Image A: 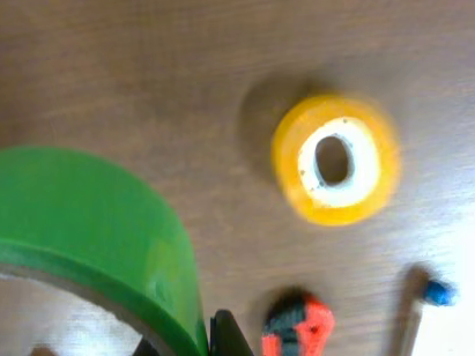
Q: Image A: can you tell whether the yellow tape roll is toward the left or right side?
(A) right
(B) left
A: (A) right
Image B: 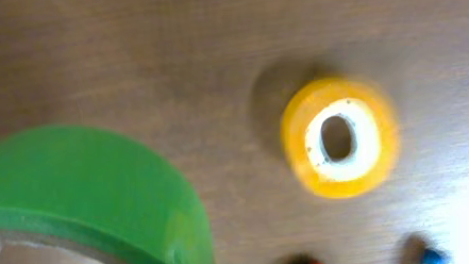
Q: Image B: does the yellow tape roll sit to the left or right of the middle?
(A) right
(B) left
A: (A) right
